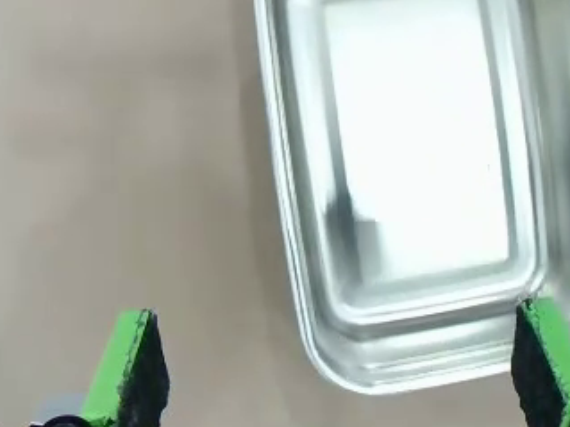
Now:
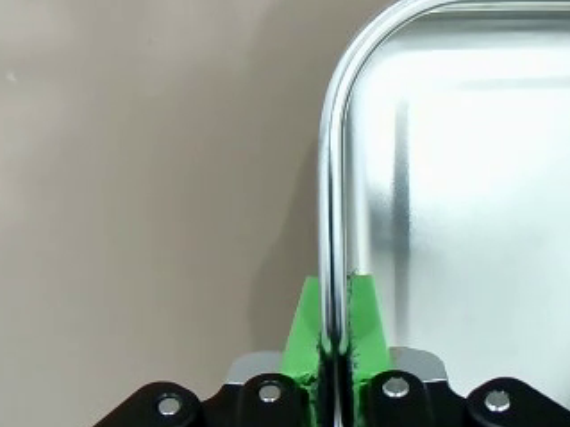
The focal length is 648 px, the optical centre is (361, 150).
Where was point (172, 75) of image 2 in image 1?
[175, 7]
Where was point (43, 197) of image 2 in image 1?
[87, 102]
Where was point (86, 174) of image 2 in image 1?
[118, 81]
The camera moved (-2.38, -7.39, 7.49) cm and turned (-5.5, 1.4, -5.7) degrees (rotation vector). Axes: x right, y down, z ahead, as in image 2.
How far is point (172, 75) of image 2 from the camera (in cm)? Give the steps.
Same point in image 1: (175, 7)
Lens distortion: too large to triangulate
Depth ≈ 18.7 cm
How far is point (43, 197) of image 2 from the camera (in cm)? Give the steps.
Same point in image 1: (87, 102)
Lens distortion: too large to triangulate
Depth ≈ 18.9 cm
